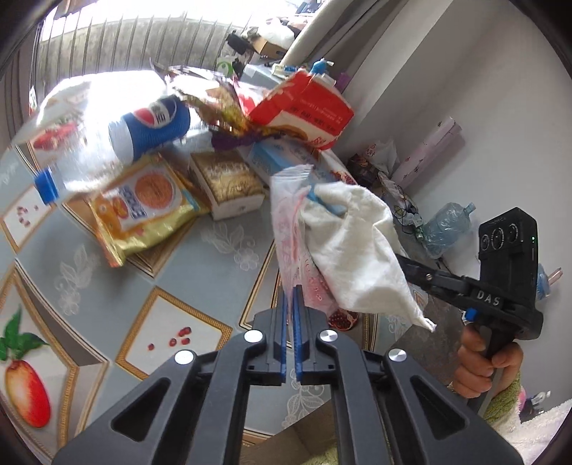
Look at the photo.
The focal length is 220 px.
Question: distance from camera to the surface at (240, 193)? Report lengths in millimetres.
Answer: That's 193 millimetres.

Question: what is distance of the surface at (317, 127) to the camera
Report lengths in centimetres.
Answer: 28.0 centimetres from the camera.

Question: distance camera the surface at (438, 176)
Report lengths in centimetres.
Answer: I'd estimate 132.3 centimetres.

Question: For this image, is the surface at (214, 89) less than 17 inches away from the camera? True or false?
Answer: true

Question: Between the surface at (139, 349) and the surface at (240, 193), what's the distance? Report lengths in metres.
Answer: Roughly 0.154 metres in a straight line.

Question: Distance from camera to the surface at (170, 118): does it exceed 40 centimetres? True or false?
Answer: false

